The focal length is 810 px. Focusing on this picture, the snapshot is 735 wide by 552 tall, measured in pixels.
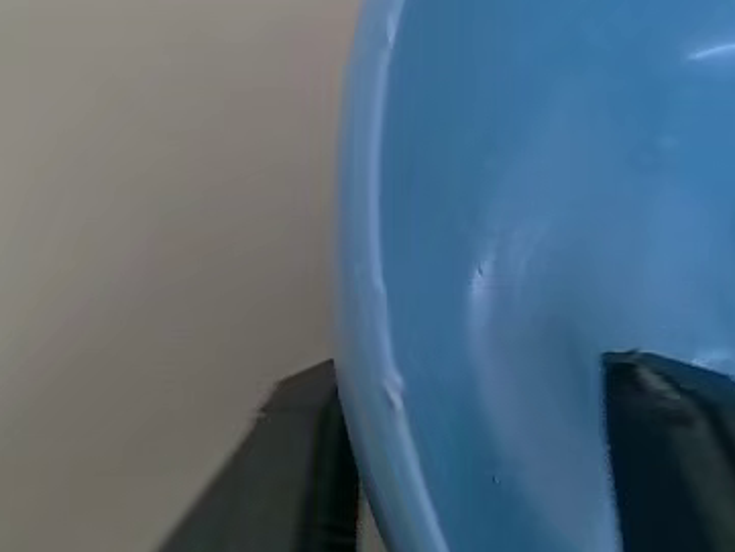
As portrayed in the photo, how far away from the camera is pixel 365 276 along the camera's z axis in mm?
68

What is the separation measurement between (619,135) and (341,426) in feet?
0.225

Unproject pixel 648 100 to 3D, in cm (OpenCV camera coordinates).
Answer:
(4.2, -2.6, 11.9)

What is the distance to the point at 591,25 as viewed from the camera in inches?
4.30

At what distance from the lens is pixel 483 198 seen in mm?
106

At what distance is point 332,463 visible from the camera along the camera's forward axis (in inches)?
2.75

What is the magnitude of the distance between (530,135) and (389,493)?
6.1 cm

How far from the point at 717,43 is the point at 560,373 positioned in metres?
0.057

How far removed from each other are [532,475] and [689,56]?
67mm

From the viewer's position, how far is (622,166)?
0.387 feet

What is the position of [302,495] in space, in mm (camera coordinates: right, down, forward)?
(-5, 18, 66)

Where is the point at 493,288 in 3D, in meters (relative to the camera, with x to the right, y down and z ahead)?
(0.017, 0.002, 0.108)

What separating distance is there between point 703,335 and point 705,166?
26mm

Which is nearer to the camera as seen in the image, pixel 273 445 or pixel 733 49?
pixel 273 445

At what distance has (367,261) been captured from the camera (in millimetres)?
68

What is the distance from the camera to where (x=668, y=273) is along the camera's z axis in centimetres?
11.9

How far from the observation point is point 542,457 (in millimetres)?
108

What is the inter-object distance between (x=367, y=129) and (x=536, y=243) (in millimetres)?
53

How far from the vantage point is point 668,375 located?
0.082 meters
